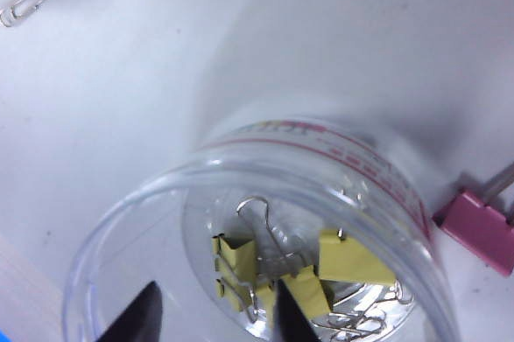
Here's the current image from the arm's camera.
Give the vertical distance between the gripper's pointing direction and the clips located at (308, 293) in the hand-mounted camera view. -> Looking through the wrist camera, the vertical separation between the gripper's forward line and the clips located at (308, 293) is 4.9 cm down.
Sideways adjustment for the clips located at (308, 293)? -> The side offset from the fingertips to the clips located at (308, 293) works out to 2.8 cm to the right.
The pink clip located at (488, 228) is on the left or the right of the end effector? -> With the gripper as reference, the pink clip located at (488, 228) sits to the right.
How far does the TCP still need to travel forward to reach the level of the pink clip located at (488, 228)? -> Along the gripper's pointing direction, the pink clip located at (488, 228) lies ahead of the fingertips by 3.3 cm.
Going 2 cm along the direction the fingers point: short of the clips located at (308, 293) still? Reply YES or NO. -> YES
